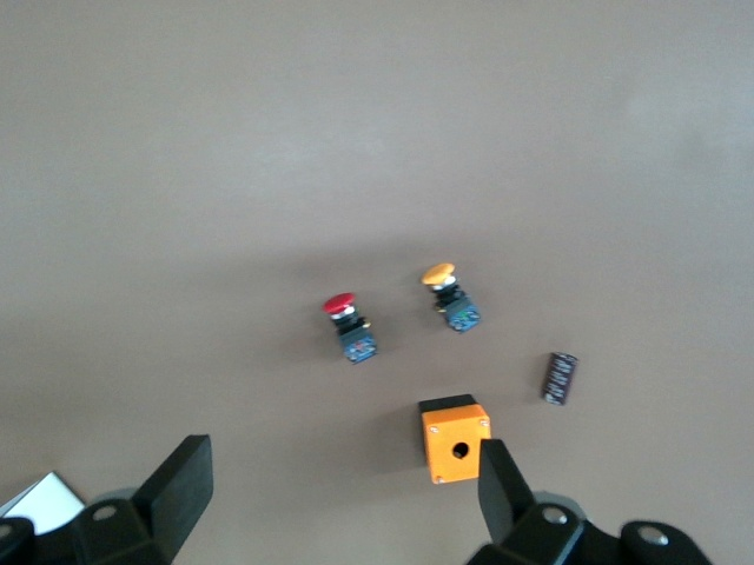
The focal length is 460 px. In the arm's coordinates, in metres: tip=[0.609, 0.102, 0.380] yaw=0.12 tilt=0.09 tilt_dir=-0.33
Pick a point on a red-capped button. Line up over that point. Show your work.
Red-capped button: at (338, 303)
Going straight down, the gripper lands at: (341, 284)
Offset right in the picture ≈ -0.003 m
Offset up in the picture ≈ -0.018 m
Picture right, in the arm's axes = (cos(yaw), sin(yaw)) = (cos(0.12), sin(0.12)) = (0.993, 0.120)
Picture up, in the arm's axes = (-sin(yaw), cos(yaw)) = (-0.120, 0.993)
Move = offset right × picture right + offset up × picture up = -0.003 × (0.993, 0.120) + (-0.018) × (-0.120, 0.993) = (-0.001, -0.018) m
Goal = tip + move = (0.609, 0.102) + (-0.001, -0.018) = (0.608, 0.084) m
Length of the move = √((-0.001)² + (-0.018)²) = 0.018 m
Lined up before moving (within 0.02 m)? 0.018 < 0.02, so yes
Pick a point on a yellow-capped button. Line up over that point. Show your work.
Yellow-capped button: at (441, 271)
Going straight down, the gripper lands at: (341, 284)
Offset right in the picture ≈ 0.116 m
Offset up in the picture ≈ 0.016 m
Picture right, in the arm's axes = (cos(yaw), sin(yaw)) = (cos(0.12), sin(0.12)) = (0.993, 0.120)
Picture up, in the arm's axes = (-sin(yaw), cos(yaw)) = (-0.120, 0.993)
Move = offset right × picture right + offset up × picture up = 0.116 × (0.993, 0.120) + 0.016 × (-0.120, 0.993) = (0.113, 0.030) m
Goal = tip + move = (0.609, 0.102) + (0.113, 0.030) = (0.722, 0.132) m
Length of the move = √(0.113² + 0.030²) = 0.117 m
Lined up before moving (within 0.02 m)? 0.117 ≥ 0.02, so no
